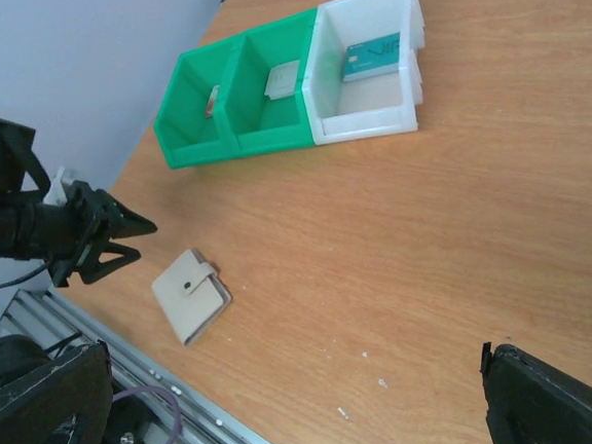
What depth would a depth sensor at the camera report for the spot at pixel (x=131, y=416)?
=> 0.453 metres, roughly.
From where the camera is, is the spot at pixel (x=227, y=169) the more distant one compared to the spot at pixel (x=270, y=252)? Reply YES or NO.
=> YES.
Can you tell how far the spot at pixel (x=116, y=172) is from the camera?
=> About 0.773 metres.
